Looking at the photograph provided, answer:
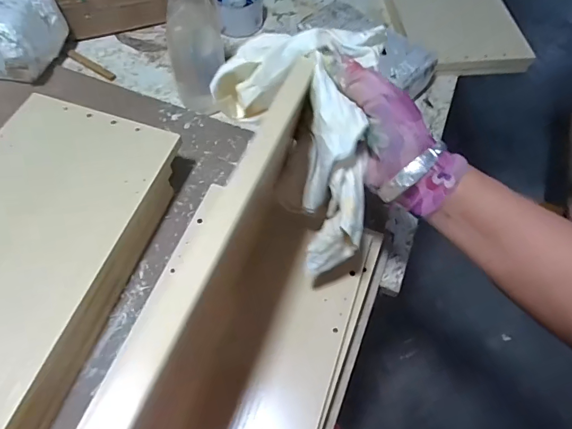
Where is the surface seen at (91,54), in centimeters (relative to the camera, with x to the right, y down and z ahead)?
(-32.0, -26.3, 67.5)

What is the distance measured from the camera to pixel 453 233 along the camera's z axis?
12.66 inches

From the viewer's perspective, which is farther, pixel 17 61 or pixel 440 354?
pixel 440 354

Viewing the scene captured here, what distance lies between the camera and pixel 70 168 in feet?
1.57

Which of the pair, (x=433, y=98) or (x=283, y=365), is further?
(x=433, y=98)

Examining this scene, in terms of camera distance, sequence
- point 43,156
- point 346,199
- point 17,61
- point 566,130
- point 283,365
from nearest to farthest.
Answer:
1. point 346,199
2. point 283,365
3. point 43,156
4. point 17,61
5. point 566,130

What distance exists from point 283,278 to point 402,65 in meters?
0.38

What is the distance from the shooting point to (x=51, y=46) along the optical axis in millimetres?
617

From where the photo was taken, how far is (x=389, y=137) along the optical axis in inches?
11.70

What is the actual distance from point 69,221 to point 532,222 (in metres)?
0.45

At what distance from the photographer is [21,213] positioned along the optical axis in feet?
1.44

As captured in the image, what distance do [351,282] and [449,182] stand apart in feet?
0.55

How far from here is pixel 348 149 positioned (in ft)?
0.99

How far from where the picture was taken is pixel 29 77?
0.59 m

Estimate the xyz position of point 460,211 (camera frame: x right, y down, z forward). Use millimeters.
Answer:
(130, -2, 306)

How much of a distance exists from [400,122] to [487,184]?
7.8 centimetres

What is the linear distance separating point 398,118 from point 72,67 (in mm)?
584

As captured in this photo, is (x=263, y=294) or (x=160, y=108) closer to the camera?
(x=263, y=294)

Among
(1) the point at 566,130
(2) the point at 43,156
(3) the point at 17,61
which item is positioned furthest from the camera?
(1) the point at 566,130

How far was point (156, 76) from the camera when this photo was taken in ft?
2.17

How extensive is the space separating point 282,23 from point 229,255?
519 mm

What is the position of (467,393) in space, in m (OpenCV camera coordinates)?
(0.574, 0.564, 1.296)

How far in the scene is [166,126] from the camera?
0.59 meters
